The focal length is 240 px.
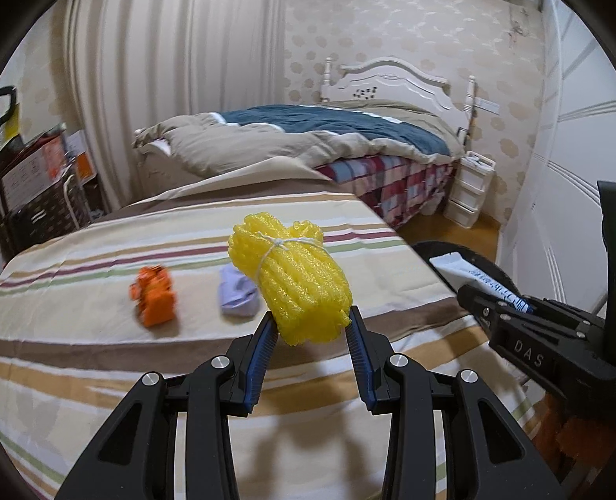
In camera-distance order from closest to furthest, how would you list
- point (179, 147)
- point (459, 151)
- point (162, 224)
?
point (162, 224), point (179, 147), point (459, 151)

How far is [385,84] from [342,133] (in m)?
1.875

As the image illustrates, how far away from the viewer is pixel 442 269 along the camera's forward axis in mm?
178

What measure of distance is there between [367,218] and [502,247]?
69.83 inches

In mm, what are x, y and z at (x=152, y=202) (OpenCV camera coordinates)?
(-268, -84, 345)

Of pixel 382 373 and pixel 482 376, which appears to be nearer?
pixel 382 373

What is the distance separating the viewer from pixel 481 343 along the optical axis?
16.8 centimetres

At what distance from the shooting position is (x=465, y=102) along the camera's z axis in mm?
1409

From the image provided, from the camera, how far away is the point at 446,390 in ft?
0.199

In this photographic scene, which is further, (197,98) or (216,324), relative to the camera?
(197,98)

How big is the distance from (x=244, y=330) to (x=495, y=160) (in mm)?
2254

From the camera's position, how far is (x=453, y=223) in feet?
5.433

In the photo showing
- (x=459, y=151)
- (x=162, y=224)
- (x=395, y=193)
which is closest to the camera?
(x=162, y=224)

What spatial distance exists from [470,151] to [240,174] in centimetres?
203.2

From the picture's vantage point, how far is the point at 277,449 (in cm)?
10.9

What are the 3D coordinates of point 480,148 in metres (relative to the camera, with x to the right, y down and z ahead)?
(1.473, -0.881, 1.530)

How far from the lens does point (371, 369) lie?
72 mm

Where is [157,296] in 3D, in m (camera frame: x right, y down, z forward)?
(-0.119, 0.036, 0.161)

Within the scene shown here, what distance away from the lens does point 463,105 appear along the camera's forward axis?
144.2cm

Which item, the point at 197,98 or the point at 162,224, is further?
the point at 197,98

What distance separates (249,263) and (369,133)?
741mm

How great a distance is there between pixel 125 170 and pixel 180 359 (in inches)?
75.84

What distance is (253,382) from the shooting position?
0.229ft
